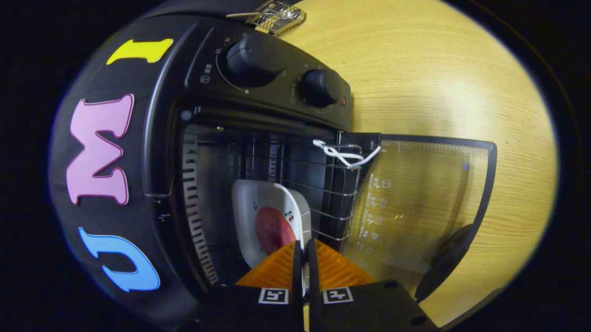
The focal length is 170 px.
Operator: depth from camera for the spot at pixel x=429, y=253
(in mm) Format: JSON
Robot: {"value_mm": 130}
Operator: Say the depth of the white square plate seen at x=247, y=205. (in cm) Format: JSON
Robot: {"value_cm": 21.4}
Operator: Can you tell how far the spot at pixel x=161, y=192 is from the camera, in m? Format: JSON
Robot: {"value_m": 0.068}
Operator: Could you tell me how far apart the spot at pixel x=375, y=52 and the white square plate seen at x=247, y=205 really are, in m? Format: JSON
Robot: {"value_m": 0.291}
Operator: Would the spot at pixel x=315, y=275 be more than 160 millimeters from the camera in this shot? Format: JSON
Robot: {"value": false}
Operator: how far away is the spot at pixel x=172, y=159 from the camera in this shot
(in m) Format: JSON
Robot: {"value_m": 0.071}
